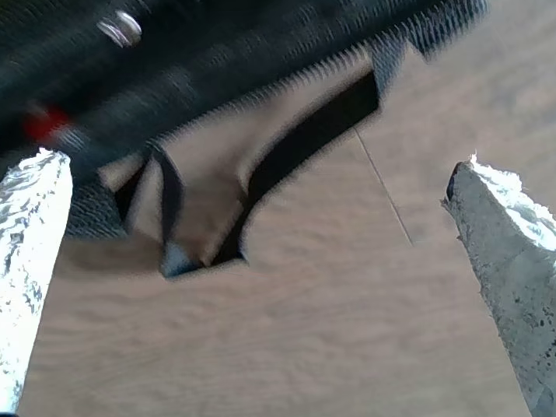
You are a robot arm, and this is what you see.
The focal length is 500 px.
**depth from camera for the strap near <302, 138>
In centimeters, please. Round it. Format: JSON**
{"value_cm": 30}

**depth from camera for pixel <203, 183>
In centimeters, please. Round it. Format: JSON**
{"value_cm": 32}

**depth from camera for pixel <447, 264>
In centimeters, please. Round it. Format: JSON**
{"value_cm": 40}

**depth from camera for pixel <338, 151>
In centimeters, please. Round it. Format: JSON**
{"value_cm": 33}

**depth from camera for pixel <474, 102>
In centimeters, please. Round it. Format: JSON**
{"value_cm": 33}

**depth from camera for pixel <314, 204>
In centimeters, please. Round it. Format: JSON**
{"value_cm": 35}

